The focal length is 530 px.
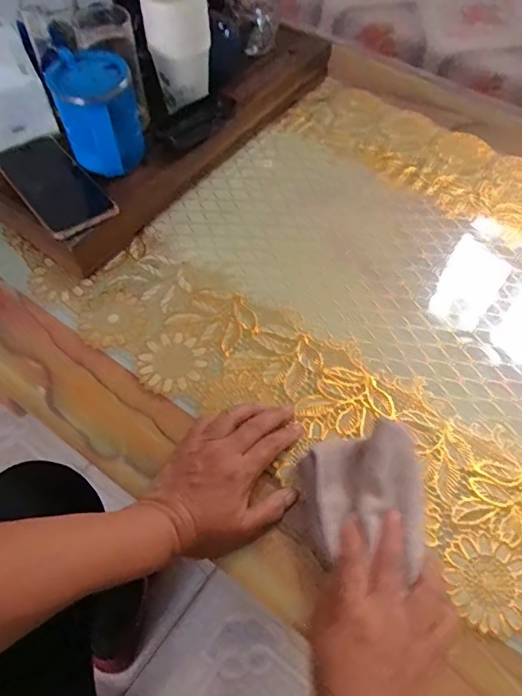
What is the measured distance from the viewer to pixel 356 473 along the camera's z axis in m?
0.47

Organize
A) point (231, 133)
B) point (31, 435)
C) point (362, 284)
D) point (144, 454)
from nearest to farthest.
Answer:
point (144, 454), point (362, 284), point (231, 133), point (31, 435)

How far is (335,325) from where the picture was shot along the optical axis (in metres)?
0.58

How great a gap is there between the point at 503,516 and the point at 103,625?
551 millimetres

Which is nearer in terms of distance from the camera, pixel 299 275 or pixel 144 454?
pixel 144 454

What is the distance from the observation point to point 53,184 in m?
0.69

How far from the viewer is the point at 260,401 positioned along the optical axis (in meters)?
0.52

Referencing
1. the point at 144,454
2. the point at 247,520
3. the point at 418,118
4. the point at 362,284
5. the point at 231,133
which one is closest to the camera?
the point at 247,520

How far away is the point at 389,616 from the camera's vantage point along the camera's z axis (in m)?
0.38

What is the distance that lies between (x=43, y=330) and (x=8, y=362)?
0.154 ft

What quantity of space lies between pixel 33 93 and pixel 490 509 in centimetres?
67.5

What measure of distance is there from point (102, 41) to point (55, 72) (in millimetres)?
90

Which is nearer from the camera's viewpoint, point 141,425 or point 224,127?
point 141,425

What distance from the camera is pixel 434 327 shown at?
582 millimetres

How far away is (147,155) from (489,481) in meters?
0.50

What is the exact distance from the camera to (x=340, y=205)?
26.99 inches

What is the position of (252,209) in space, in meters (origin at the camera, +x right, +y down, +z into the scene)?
(-0.011, -0.177, 0.672)

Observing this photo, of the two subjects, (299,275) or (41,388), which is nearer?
(41,388)

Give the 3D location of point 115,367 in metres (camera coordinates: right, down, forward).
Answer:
(-0.150, 0.020, 0.539)

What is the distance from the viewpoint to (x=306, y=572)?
0.44m

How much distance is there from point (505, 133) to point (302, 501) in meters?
0.68

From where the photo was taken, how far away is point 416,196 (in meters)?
0.69

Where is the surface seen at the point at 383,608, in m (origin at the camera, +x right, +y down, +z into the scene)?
(0.090, 0.191, 0.385)
